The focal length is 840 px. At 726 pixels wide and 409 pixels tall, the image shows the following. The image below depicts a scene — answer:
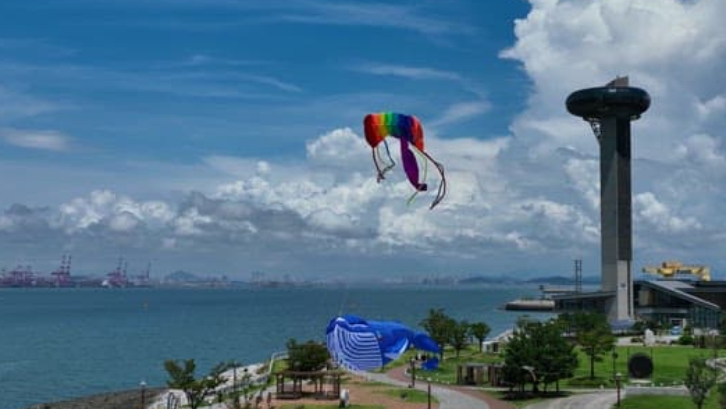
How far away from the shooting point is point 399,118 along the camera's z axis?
3992 centimetres

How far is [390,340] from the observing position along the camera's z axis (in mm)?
37639

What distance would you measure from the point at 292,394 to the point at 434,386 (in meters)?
13.1

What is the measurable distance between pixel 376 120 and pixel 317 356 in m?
33.7

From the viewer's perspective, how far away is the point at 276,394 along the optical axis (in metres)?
67.5

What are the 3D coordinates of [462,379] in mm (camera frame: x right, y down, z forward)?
(8872, 15563, 74838)

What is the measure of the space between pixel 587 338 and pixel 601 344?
2.29 meters

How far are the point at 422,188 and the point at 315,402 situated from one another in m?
28.0

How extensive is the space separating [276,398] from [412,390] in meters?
11.4

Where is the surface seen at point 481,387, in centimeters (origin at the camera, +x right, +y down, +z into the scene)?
(1025, 1575, 7222)

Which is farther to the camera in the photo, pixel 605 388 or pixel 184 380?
pixel 605 388

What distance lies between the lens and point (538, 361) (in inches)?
2549

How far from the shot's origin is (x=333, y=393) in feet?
219

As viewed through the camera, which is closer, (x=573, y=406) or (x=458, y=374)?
(x=573, y=406)

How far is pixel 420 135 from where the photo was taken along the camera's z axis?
40193 millimetres

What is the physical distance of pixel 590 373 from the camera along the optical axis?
255 feet

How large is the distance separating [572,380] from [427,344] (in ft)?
129

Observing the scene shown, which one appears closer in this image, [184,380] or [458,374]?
[184,380]

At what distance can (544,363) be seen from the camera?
212ft

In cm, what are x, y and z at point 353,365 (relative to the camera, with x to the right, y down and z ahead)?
(-39, 702, 3685)

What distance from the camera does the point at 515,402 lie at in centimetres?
6262
